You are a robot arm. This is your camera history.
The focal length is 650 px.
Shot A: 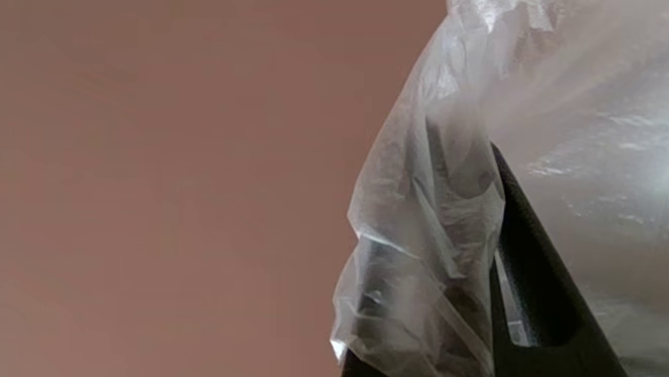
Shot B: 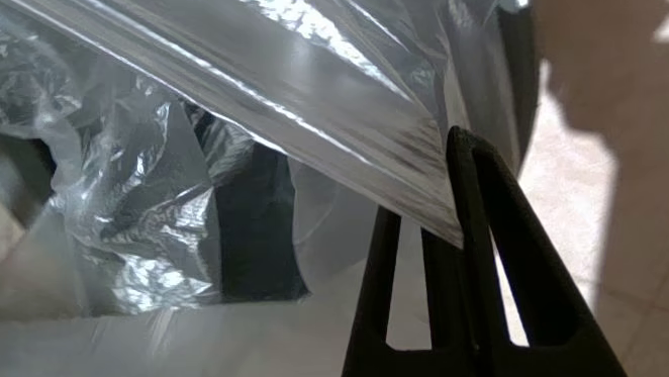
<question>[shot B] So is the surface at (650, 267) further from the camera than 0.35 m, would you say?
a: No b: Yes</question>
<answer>b: Yes</answer>
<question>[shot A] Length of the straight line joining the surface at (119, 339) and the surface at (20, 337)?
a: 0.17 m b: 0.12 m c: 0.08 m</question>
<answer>b: 0.12 m</answer>
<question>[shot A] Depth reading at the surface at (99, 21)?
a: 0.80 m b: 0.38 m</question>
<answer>a: 0.80 m</answer>
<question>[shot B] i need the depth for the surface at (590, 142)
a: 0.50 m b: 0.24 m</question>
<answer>a: 0.50 m</answer>
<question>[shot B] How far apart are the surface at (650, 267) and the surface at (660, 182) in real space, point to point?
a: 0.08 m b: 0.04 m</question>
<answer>a: 0.08 m</answer>
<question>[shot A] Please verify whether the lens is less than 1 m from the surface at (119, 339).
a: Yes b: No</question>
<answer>a: Yes</answer>
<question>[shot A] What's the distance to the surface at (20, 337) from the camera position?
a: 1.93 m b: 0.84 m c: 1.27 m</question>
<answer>b: 0.84 m</answer>
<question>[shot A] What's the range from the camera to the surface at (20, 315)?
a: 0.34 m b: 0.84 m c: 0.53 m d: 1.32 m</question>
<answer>b: 0.84 m</answer>
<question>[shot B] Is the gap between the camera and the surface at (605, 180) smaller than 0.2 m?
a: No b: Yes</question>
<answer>a: No</answer>
